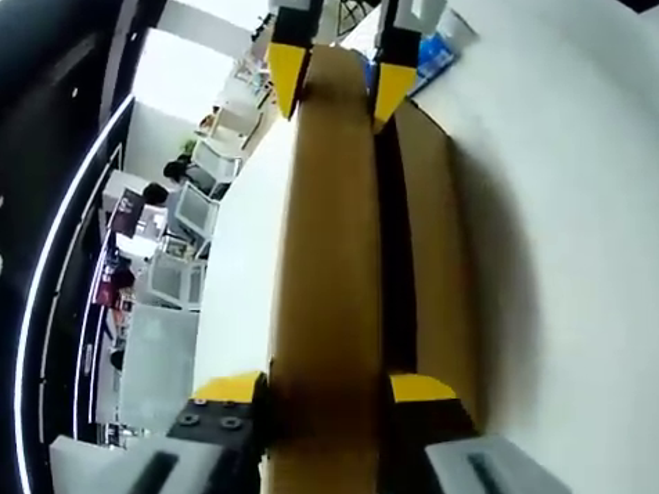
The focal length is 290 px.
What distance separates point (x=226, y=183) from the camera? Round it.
It's about 280 centimeters away.
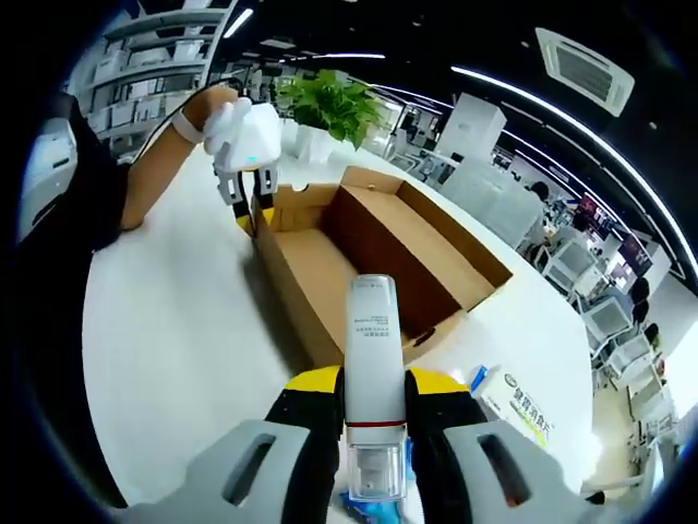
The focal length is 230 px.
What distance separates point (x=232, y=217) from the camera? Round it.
It's about 37 centimeters away.
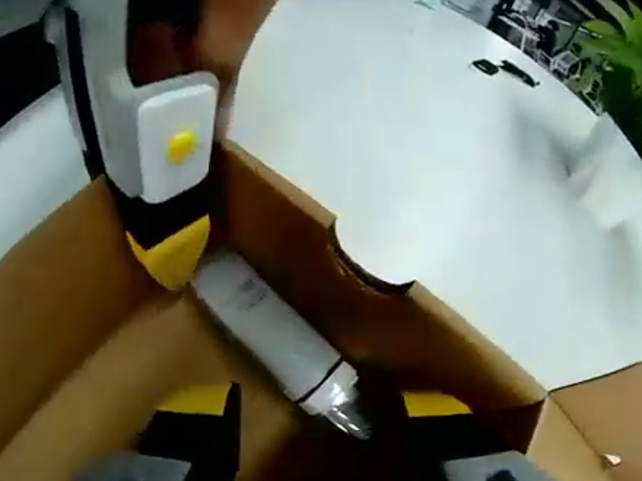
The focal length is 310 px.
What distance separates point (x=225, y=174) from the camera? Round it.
It's about 11 centimeters away.
